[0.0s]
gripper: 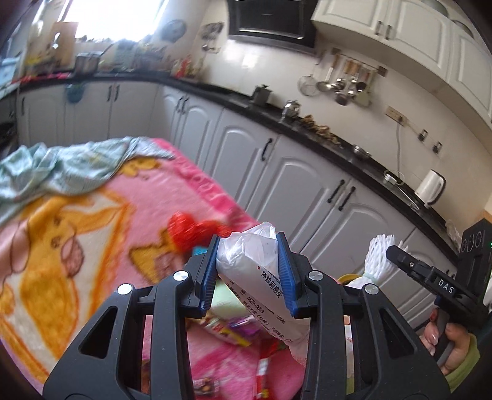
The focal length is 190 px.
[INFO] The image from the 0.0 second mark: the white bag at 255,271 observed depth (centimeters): 9.9
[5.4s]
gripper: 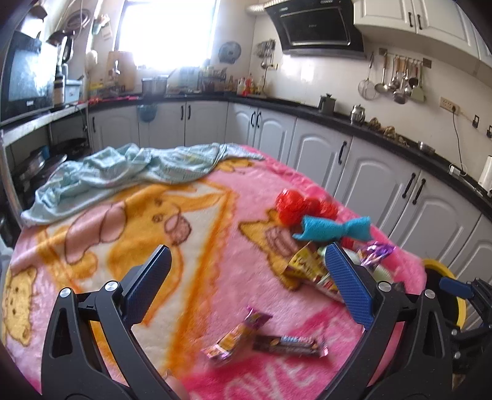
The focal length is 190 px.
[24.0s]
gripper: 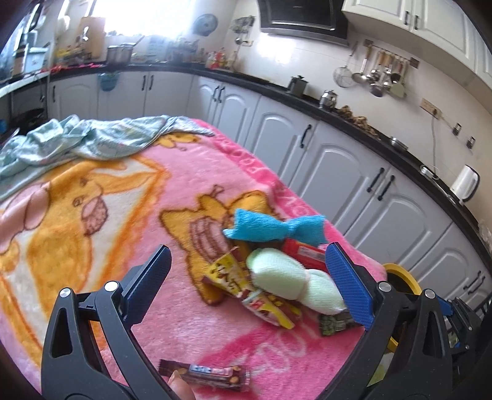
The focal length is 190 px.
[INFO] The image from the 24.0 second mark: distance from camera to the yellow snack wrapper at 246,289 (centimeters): 19.4
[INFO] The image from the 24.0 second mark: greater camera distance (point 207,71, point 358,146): point 207,71
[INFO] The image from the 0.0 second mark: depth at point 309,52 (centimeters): 105.0
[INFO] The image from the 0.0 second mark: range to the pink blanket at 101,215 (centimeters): 29.4
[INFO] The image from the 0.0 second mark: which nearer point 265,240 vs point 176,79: point 265,240
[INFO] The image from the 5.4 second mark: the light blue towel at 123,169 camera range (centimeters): 40.5
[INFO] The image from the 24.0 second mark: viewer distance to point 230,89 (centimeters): 114.9
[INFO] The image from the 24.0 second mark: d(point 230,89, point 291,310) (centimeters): 129.9
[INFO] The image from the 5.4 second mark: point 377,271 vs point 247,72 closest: point 377,271
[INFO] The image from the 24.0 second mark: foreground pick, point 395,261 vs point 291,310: point 291,310
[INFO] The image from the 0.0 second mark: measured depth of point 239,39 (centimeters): 133.6
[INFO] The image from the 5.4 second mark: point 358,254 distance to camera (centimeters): 22.6
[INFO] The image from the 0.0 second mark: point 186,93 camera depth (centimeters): 116.7
